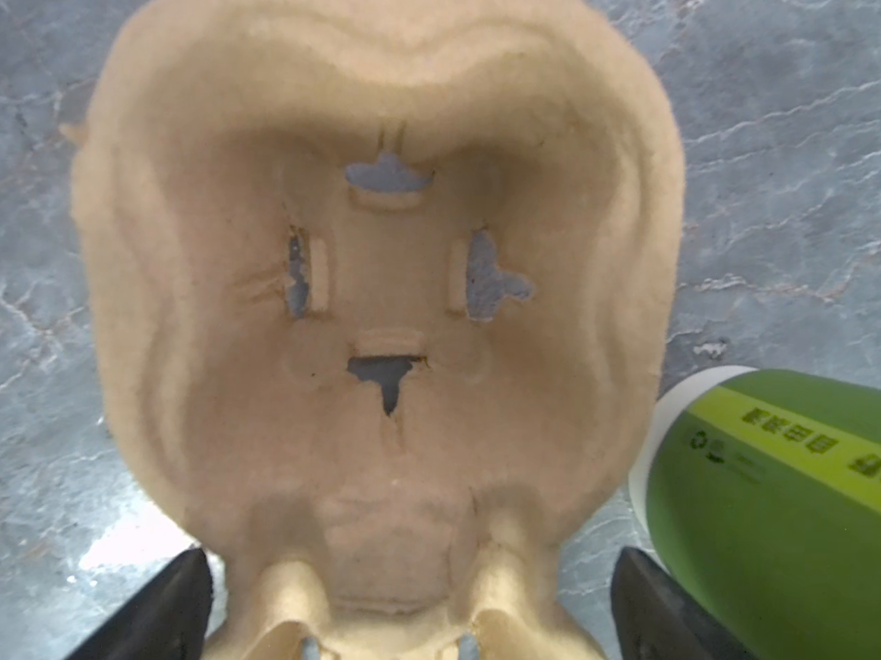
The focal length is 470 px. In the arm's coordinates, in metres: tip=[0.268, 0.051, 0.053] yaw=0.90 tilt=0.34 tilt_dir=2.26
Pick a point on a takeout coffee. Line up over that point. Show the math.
Takeout coffee: at (864, 522)
Going straight down, the gripper lands at: (395, 471)
Offset right in the image ≈ 0.072 m
Offset up in the image ≈ 0.020 m (measured in the arm's xy plane; from this camera angle, the point appears below the landing spot)
Image right, in the arm's axes = (cos(yaw), sin(yaw)) = (cos(0.90), sin(0.90)) = (0.622, 0.783)
Image up, in the arm's axes = (-sin(yaw), cos(yaw)) = (-0.783, 0.622)
Move = offset right × image right + offset up × image up = 0.072 × (0.622, 0.783) + 0.020 × (-0.783, 0.622) = (0.029, 0.069) m
Target = tip + move = (0.268, 0.051) + (0.029, 0.069) = (0.297, 0.120) m
Length of the move = √(0.029² + 0.069²) = 0.075 m
Lined up already (within 0.02 m)? 0.075 ≥ 0.02, so no
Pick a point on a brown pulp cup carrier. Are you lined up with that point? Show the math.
Brown pulp cup carrier: at (385, 268)
Going straight down, the gripper lands at: (395, 471)
Offset right in the image ≈ -0.003 m
Offset up in the image ≈ 0.055 m
Image right, in the arm's axes = (cos(yaw), sin(yaw)) = (cos(0.90), sin(0.90)) = (0.622, 0.783)
Image up, in the arm's axes = (-sin(yaw), cos(yaw)) = (-0.783, 0.622)
Move = offset right × image right + offset up × image up = -0.003 × (0.622, 0.783) + 0.055 × (-0.783, 0.622) = (-0.045, 0.032) m
Target = tip + move = (0.268, 0.051) + (-0.045, 0.032) = (0.223, 0.083) m
Length of the move = √((-0.045)² + 0.032²) = 0.055 m
Lined up (within 0.02 m)? 0.055 ≥ 0.02, so no
